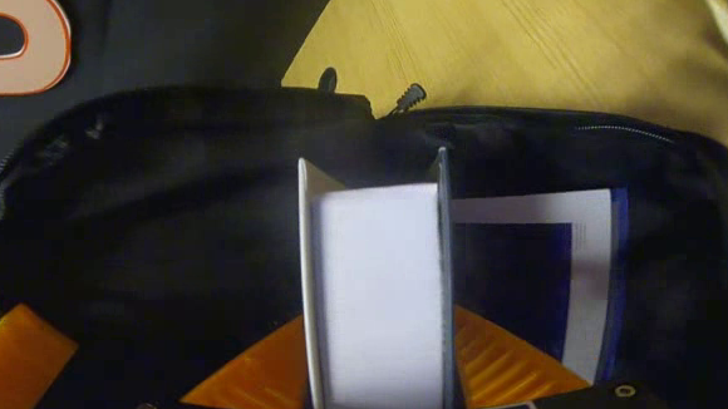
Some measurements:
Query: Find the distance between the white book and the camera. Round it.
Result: 11 cm
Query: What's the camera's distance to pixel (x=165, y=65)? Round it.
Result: 53 cm
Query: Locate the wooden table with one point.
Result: (x=515, y=4)
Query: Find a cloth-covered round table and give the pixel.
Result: I don't see the cloth-covered round table anywhere in the frame.
